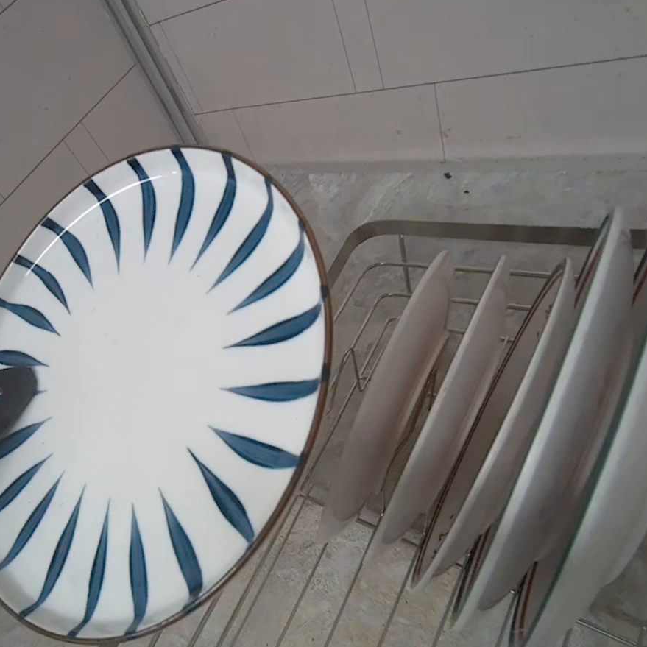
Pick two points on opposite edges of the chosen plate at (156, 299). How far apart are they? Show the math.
Physical span ≈ 20.0 cm
Edges: (117, 638), (169, 149)
Span in pixels = √((169 - 117)² + (638 - 149)²) = 492 px
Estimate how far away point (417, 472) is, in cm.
21.1
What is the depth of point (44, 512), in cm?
22.7
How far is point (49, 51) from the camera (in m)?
0.624
